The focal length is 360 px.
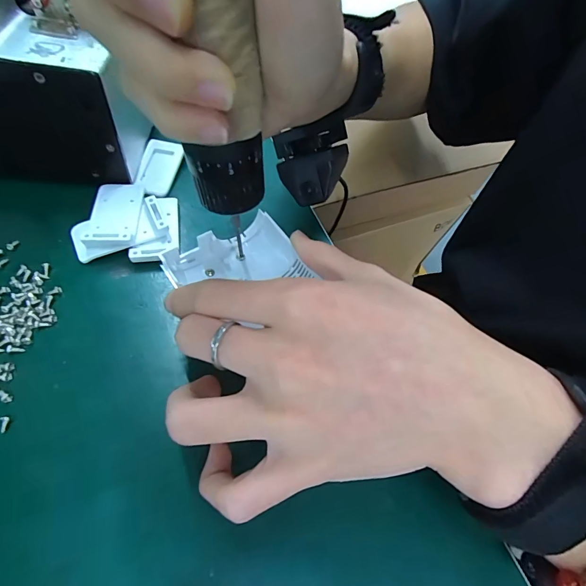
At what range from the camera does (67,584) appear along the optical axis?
0.462 feet

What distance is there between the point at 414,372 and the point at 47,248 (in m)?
0.22

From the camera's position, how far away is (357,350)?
0.414 ft

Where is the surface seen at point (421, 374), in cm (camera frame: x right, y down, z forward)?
(4.4, 2.8, 12.5)

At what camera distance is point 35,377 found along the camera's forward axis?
178mm

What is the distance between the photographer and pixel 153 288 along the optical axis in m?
0.21

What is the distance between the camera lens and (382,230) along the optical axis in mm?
800

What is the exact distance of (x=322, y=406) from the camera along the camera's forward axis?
128 millimetres

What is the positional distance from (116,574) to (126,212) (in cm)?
18.7

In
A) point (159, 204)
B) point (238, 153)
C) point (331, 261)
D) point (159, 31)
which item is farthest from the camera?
point (159, 204)

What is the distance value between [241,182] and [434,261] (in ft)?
3.45

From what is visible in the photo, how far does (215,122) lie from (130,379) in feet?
0.42

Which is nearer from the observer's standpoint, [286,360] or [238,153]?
[286,360]

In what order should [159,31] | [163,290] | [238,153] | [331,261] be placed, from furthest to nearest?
1. [163,290]
2. [331,261]
3. [238,153]
4. [159,31]

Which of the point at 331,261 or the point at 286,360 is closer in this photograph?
the point at 286,360

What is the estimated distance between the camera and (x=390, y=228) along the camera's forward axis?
0.81m

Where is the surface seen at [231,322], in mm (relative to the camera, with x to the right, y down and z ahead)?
(-25, 12, 145)

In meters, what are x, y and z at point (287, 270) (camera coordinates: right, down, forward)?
(-0.003, -0.013, 0.213)

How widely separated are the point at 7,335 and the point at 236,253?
0.13 meters

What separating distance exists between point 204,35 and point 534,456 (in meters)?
0.17

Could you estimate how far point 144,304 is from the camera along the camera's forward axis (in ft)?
0.68

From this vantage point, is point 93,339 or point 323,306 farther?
point 93,339

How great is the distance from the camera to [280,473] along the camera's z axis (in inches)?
5.31
